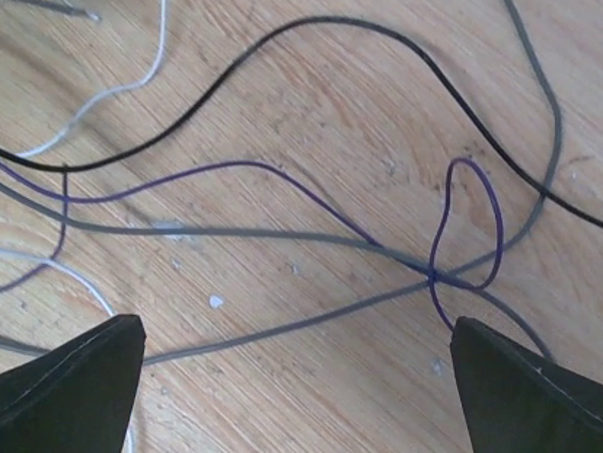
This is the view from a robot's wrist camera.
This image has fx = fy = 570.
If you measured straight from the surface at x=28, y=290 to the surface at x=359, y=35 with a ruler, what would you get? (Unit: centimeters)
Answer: 17.8cm
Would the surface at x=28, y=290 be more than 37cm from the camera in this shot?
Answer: no
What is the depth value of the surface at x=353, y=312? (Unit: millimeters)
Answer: 230mm
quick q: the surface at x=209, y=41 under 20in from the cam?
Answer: yes
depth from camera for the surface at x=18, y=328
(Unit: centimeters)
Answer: 23.3cm
